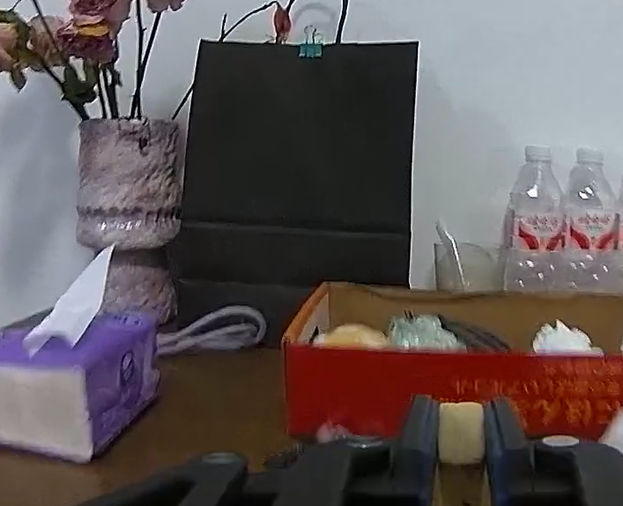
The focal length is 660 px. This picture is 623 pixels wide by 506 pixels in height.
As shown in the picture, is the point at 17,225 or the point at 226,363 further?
the point at 17,225

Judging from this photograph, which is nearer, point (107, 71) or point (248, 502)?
point (248, 502)

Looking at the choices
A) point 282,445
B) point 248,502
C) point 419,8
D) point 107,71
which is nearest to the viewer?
point 248,502

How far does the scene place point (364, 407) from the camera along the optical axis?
0.45 metres

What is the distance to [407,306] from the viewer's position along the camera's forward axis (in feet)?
2.15

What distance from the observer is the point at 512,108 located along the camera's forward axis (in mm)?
745

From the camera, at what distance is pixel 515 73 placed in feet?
2.42

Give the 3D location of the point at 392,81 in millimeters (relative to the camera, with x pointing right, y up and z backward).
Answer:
(80, 178, -666)

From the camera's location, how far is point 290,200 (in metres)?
0.69

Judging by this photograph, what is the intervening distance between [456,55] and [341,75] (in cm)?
16.5

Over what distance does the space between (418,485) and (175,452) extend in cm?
36.5

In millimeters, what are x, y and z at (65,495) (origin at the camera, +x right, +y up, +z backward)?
(-155, -142, -360)

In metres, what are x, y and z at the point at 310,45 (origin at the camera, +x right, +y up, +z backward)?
(-0.007, 0.222, -0.689)

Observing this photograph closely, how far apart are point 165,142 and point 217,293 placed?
0.590 feet

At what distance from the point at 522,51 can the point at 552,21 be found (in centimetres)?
5.4

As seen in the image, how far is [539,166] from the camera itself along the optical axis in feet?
2.36

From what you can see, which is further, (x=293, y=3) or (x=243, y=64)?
(x=293, y=3)

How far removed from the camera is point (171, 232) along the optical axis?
2.416 ft

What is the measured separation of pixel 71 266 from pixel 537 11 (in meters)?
0.70

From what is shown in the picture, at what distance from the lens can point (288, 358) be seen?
450 millimetres

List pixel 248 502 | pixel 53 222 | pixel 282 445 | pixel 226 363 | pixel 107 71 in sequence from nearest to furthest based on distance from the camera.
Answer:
pixel 248 502 < pixel 282 445 < pixel 226 363 < pixel 107 71 < pixel 53 222

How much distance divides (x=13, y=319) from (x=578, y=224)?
79.2cm

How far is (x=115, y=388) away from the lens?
0.44 m
